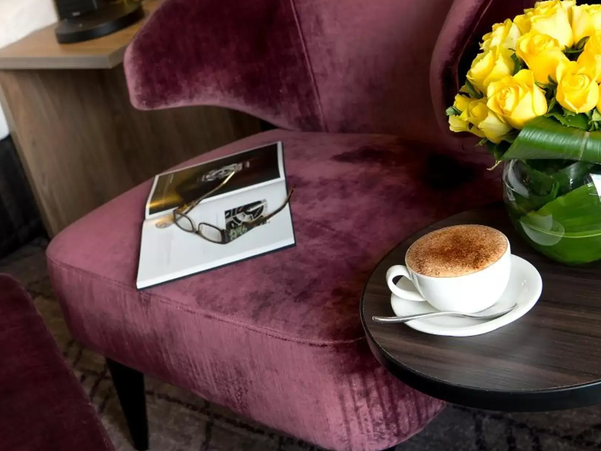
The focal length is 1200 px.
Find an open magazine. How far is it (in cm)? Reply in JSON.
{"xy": [215, 215], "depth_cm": 183.2}
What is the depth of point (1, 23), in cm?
284.1
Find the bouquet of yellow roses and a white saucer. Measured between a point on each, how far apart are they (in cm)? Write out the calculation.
Bouquet of yellow roses: pixel (572, 127), depth ≈ 133.7 cm
White saucer: pixel (468, 326), depth ≈ 135.4 cm
Gap across the image ≈ 25.1 cm
Depth gap = 135.4 - 133.7 = 1.7 cm
Distance = √(gap across the image² + depth gap²) = √(25.1² + 1.7²) = 25.2 cm
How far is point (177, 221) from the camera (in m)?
1.847
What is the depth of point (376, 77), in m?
2.023
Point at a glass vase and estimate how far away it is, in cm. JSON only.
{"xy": [585, 207], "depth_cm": 135.6}
